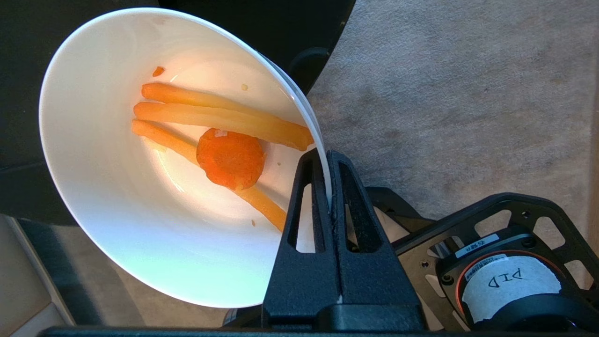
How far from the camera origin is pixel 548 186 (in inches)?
29.61

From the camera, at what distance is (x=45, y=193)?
457 mm

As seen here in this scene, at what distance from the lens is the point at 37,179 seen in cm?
44.9

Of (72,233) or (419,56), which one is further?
(72,233)

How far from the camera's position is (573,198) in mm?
751

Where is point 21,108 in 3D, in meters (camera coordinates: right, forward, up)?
(-0.380, 0.405, 0.084)

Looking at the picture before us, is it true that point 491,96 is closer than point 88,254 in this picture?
Yes

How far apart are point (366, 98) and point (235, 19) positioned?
477 mm

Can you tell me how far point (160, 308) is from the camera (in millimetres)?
1141

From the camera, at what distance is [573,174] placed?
73.1cm

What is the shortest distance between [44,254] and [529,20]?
5.483 feet

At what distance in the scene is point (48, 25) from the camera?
0.36 meters

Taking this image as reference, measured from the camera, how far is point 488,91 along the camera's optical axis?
694 millimetres

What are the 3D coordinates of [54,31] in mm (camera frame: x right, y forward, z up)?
(-296, 358, 167)

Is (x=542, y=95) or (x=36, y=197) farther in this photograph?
(x=542, y=95)

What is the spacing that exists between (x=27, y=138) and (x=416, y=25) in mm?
743

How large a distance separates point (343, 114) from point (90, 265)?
3.543 ft

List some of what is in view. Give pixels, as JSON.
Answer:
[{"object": "scraps", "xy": [229, 158]}]
